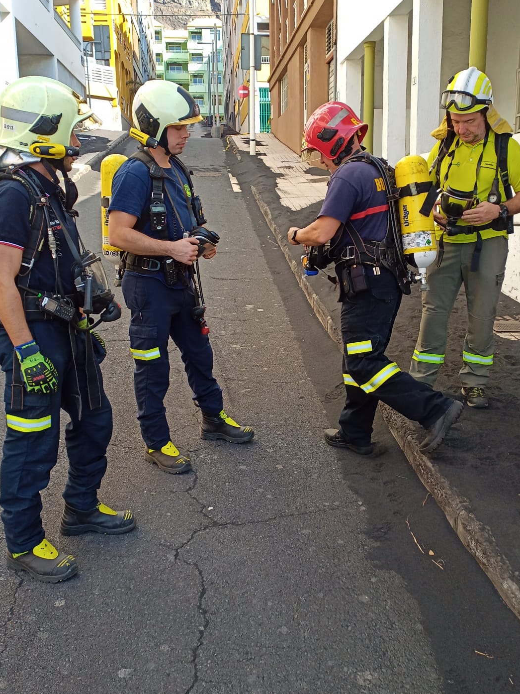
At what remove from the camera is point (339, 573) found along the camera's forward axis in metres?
2.89

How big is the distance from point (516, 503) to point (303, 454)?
1.36 meters

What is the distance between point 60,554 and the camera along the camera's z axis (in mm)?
3002

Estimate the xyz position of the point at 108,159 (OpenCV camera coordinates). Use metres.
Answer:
(-0.87, -1.08, 3.81)

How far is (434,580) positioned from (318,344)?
11.7ft

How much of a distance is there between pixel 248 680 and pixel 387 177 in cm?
263

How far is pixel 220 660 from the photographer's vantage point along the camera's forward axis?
7.88ft

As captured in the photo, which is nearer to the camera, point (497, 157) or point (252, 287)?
point (497, 157)

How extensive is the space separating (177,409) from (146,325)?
1.25 m

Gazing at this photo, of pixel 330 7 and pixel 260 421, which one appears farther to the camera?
pixel 330 7

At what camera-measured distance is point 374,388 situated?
145 inches

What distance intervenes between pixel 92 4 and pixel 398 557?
130 feet

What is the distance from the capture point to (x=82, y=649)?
2.48 m

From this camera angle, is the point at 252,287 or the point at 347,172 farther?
the point at 252,287

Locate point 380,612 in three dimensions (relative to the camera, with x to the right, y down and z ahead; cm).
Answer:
(49, 107, 263)

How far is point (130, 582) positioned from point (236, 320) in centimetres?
429

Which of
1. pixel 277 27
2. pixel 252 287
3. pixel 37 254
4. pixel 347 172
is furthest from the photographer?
pixel 277 27

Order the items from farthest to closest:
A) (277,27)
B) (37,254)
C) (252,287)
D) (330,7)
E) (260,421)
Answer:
(277,27)
(330,7)
(252,287)
(260,421)
(37,254)

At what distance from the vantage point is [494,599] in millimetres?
2671

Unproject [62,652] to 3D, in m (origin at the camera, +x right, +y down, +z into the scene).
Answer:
(-0.73, 1.13, 2.47)

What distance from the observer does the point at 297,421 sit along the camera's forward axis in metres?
4.55

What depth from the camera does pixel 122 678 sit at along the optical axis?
2335 mm

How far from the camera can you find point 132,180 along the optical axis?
3.56 meters
